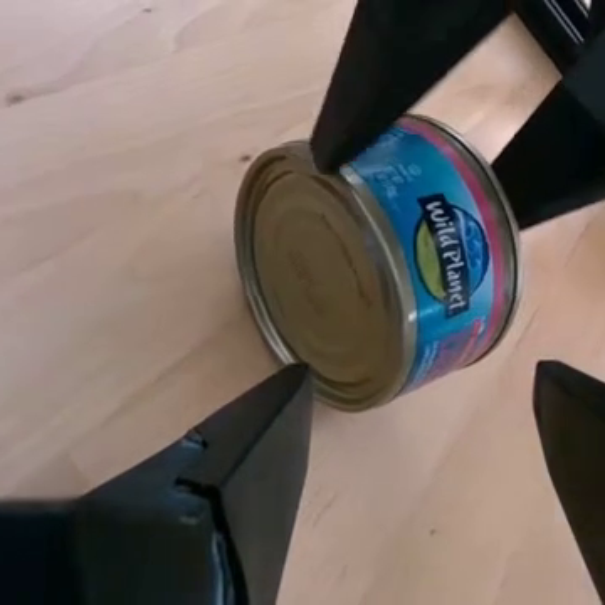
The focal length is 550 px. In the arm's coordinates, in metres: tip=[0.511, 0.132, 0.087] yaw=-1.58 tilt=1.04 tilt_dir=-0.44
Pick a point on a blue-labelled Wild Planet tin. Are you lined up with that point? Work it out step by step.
Blue-labelled Wild Planet tin: pixel (375, 261)
Going straight down, the gripper lands at: (239, 477)
Gap right in the image ≈ -0.002 m
Gap up in the image ≈ 0.037 m
Image right, in the arm's axes = (cos(yaw), sin(yaw)) = (cos(-1.58), sin(-1.58)) = (-0.009, -1.000)
Image up, in the arm's axes = (-sin(yaw), cos(yaw)) = (1.000, -0.009)
Move = gap right · image right + gap up · image up = -0.002 · (-0.009, -1.000) + 0.037 · (1.000, -0.009) = (0.037, 0.002) m
Goal = tip + move = (0.511, 0.132) + (0.037, 0.002) = (0.548, 0.134) m
Distance to move = √(0.037² + 0.002²) = 0.037 m
Lined up (within 0.02 m)? 0.037 ≥ 0.02, so no
